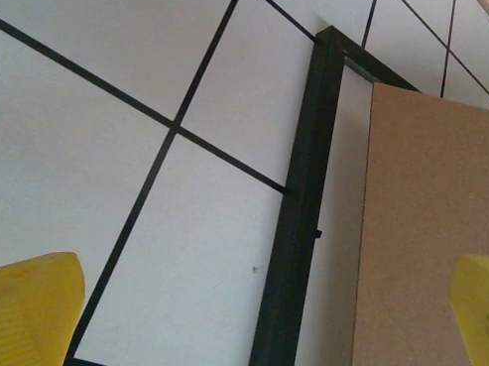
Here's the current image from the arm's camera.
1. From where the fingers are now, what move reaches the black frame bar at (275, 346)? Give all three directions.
0.005 m right, 0.097 m down and 0.048 m forward
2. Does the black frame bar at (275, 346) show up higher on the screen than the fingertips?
no
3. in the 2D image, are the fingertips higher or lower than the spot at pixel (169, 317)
higher
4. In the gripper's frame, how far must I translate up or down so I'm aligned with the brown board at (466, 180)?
0.060 m down
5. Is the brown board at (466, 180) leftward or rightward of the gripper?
right
